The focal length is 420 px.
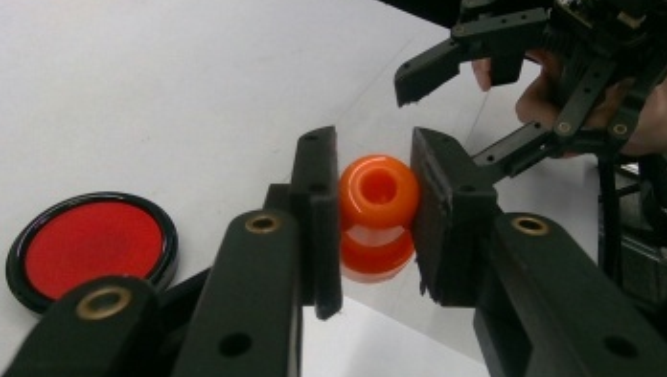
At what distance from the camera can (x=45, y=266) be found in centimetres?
18.0

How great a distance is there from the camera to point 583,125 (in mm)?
192

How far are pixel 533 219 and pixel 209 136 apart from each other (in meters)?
0.231

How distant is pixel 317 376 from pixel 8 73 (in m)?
0.274

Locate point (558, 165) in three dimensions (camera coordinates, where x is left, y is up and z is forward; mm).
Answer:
(-180, 18, 327)

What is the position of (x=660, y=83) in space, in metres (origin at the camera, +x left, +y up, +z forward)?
(-0.161, 0.052, 0.201)

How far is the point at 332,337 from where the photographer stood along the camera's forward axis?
19.5cm

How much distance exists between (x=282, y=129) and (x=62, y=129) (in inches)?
5.23

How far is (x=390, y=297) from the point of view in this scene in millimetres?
216

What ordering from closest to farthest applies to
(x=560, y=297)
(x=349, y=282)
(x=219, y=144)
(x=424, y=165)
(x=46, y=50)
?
(x=560, y=297)
(x=424, y=165)
(x=349, y=282)
(x=219, y=144)
(x=46, y=50)

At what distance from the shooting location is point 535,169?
318mm

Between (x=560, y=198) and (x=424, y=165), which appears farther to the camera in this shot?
(x=560, y=198)

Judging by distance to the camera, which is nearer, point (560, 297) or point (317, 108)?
point (560, 297)

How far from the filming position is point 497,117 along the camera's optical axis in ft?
1.172

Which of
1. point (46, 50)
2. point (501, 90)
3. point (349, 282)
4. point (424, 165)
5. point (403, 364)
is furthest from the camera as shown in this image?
point (501, 90)

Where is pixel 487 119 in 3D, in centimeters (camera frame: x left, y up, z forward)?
(-13.2, 5.9, 35.2)

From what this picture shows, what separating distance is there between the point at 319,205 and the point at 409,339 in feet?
0.472

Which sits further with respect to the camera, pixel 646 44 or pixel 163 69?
pixel 163 69

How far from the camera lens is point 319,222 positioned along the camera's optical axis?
84 mm

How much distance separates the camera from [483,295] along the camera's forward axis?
83mm

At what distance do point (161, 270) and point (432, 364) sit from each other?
13.3cm

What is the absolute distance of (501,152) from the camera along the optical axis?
0.185m

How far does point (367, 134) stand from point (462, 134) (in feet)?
0.269
